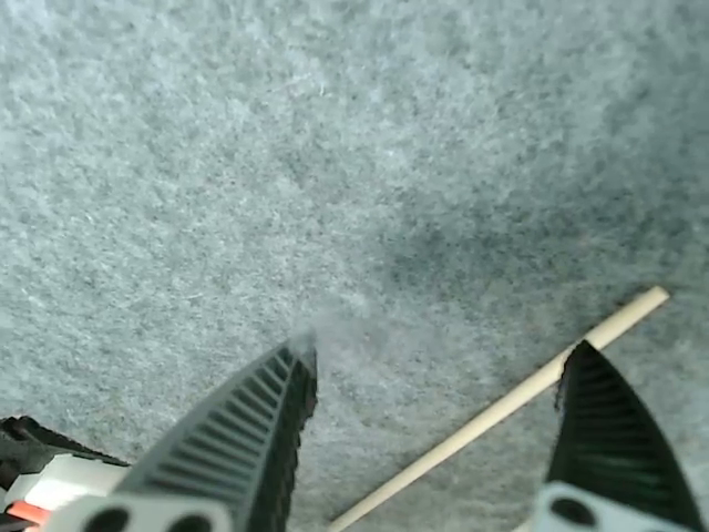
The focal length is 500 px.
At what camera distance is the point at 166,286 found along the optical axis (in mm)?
156

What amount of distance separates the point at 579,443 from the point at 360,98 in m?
0.083

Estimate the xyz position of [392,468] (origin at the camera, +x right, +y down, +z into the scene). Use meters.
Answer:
(0.016, 0.083, 0.207)

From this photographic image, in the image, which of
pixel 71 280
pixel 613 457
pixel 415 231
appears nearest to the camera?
pixel 613 457

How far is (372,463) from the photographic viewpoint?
206mm

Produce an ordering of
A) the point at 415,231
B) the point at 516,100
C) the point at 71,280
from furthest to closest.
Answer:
the point at 71,280 > the point at 415,231 > the point at 516,100

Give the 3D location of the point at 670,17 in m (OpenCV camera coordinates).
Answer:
(0.062, -0.049, 0.097)

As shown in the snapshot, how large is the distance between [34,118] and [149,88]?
0.034m

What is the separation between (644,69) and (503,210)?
0.042m

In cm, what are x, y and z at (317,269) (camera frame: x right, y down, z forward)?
(-1.0, 0.1, 14.6)

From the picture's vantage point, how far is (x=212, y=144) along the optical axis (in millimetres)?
125

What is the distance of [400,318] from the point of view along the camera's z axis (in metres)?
0.154

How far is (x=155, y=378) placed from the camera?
186 millimetres

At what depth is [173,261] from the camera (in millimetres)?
150

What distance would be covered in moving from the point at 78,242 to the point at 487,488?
17.9 centimetres

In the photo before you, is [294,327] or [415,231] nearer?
[415,231]

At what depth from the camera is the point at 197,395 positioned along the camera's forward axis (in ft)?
0.620

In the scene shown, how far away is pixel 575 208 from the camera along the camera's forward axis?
0.125m

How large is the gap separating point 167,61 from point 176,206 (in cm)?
3.9

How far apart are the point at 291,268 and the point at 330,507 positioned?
0.461 feet

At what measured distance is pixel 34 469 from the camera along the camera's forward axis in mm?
240

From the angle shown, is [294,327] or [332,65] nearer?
[332,65]

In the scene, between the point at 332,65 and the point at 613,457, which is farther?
the point at 332,65
